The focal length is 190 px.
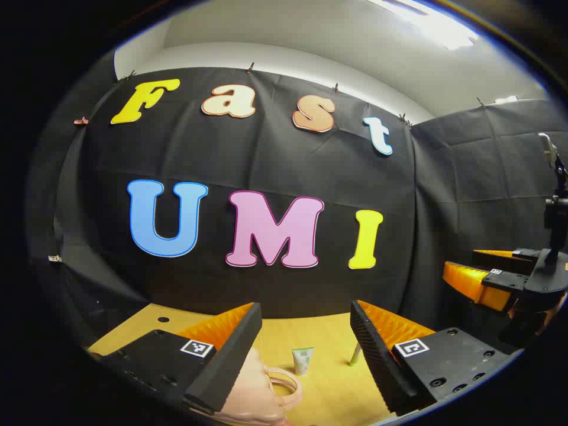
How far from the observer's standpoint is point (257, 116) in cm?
71.4

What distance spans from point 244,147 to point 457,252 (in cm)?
112.5

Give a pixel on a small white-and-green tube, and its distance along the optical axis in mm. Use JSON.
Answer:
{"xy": [302, 360], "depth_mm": 322}

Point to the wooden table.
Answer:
(329, 390)

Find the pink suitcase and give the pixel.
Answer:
[254,390]

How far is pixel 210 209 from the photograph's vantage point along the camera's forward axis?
666 millimetres

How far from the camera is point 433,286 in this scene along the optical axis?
685mm

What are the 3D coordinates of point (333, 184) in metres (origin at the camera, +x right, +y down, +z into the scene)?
(0.207, -0.137, 0.761)

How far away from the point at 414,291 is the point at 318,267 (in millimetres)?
621

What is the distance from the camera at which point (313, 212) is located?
2.354 feet

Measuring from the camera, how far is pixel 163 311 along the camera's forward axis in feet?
1.916

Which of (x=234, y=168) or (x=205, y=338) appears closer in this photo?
(x=205, y=338)

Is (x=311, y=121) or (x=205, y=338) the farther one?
(x=311, y=121)

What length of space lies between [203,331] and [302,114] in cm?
88.7

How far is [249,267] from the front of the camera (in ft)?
2.236

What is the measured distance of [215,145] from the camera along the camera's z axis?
67.4 centimetres

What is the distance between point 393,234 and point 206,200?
0.866m

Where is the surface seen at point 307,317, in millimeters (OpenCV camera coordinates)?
(88, 512, 699)

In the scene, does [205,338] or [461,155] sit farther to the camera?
[461,155]

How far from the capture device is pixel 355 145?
81.0 centimetres
